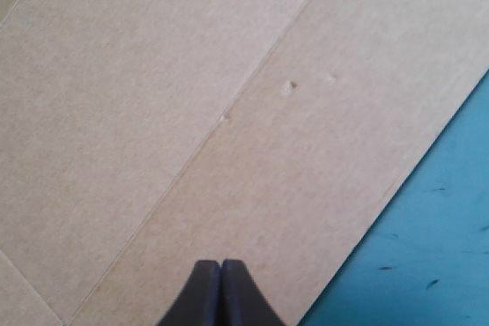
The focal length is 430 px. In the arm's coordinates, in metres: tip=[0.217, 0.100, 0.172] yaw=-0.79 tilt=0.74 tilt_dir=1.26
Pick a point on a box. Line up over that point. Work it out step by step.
Box: at (155, 118)
Going straight down, the gripper lands at: (292, 297)
Gap right in the image: about -0.080 m
Gap up in the image: about 0.103 m
Image right, in the arm's axes = (cos(yaw), sin(yaw)) = (cos(-0.79), sin(-0.79)) = (0.704, -0.710)
Image up, in the arm's axes = (-sin(yaw), cos(yaw)) = (0.710, 0.704)
Move = gap right * image right + gap up * image up = -0.080 * (0.704, -0.710) + 0.103 * (0.710, 0.704) = (0.017, 0.129) m
Target = tip + move = (0.217, 0.100) + (0.017, 0.129) = (0.234, 0.229) m
Length of the move = sqrt(0.017^2 + 0.129^2) = 0.130 m
Lined up before the move (within 0.02 m)? 0.130 >= 0.02, so no
